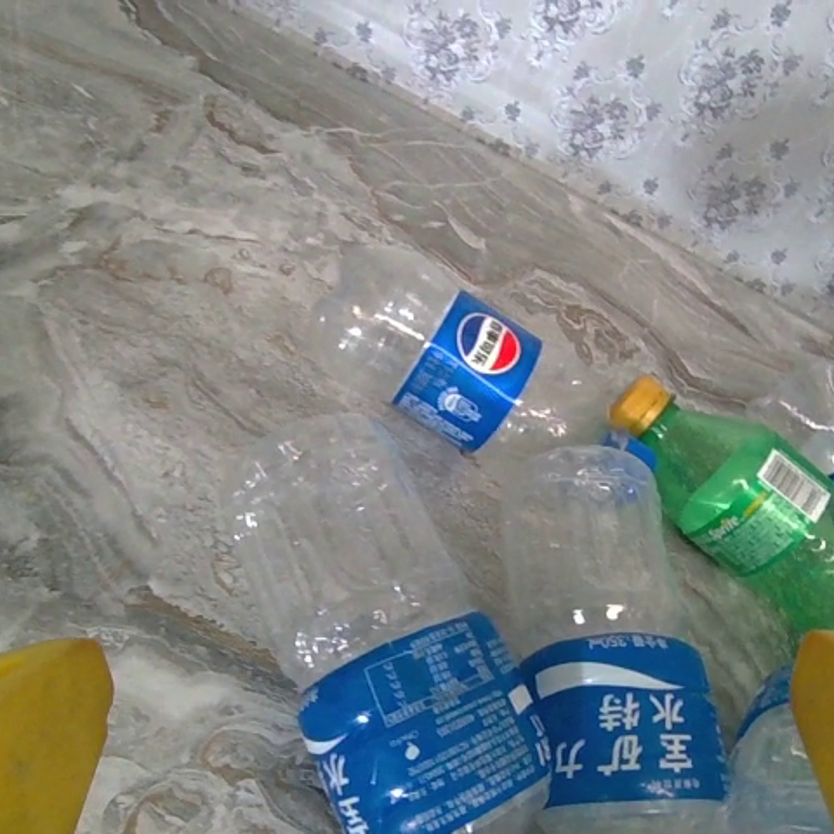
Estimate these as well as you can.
Taking depth into account, the green bottle located at 744,496 and the yellow cap located at 643,400 are 5.9 centimetres apart.
Side to side, the width of the Pepsi-labelled bottle located at 412,339 is about 5.6 centimetres.
Measured in 3D, the distance from the Pepsi-labelled bottle located at 412,339 to the blue label located at 423,734 is 14.5 centimetres.
The longest visible dimension of the Pepsi-labelled bottle located at 412,339 is 12.4 centimetres.
The green bottle located at 744,496 sits 28.8 centimetres from the camera.
